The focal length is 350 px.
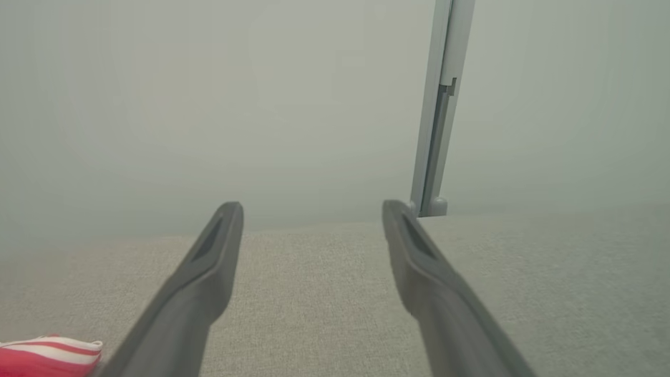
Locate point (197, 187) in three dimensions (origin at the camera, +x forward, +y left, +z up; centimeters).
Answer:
(66.5, 26.4, 0.1)

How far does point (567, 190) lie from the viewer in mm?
846

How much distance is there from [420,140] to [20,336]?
0.666 meters

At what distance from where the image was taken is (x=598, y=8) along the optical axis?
2.192ft

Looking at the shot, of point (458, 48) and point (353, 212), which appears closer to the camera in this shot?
point (458, 48)

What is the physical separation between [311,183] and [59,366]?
0.531m

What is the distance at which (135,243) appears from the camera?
1.376 feet

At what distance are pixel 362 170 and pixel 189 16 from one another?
41.3cm

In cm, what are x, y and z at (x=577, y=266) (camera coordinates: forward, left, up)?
(37.1, -25.2, -8.1)

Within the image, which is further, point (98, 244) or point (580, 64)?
point (580, 64)

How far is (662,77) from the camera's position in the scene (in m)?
0.756

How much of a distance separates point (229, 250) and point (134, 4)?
598 mm

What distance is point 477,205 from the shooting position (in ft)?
2.705

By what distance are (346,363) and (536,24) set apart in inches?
27.56

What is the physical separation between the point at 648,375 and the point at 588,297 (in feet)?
0.268

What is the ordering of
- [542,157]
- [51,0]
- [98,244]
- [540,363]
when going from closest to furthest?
[540,363], [98,244], [51,0], [542,157]

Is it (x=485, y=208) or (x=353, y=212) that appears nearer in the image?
(x=353, y=212)

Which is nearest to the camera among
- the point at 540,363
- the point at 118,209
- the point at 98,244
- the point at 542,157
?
the point at 540,363

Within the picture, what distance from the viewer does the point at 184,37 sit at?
554 mm

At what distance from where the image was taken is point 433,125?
72.6 centimetres

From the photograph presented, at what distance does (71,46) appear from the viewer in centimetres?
52.2

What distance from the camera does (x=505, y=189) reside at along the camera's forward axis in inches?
32.14

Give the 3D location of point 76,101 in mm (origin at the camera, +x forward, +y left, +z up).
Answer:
(556, 429, 145)
